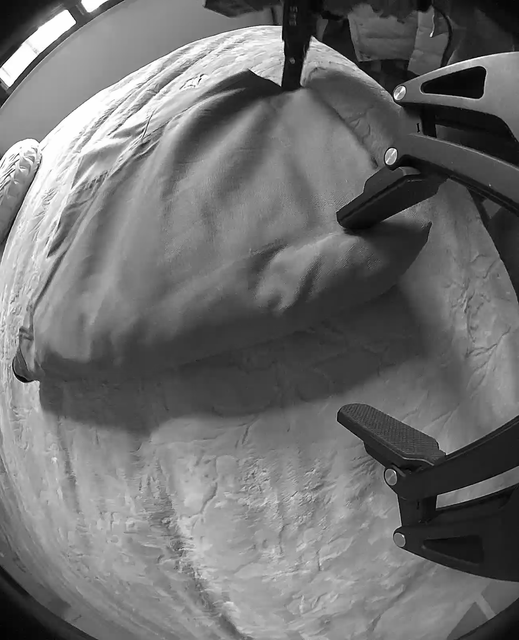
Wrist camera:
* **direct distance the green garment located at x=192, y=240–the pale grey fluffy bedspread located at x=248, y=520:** 7.3 in
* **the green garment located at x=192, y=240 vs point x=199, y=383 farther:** point x=199, y=383
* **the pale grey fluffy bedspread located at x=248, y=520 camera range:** 5.0 in
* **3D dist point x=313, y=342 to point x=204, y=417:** 3.4 in
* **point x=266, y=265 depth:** 4.7 in
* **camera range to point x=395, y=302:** 5.6 in
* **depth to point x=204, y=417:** 6.0 in
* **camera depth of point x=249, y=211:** 5.2 in
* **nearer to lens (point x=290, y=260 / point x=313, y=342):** point x=290, y=260
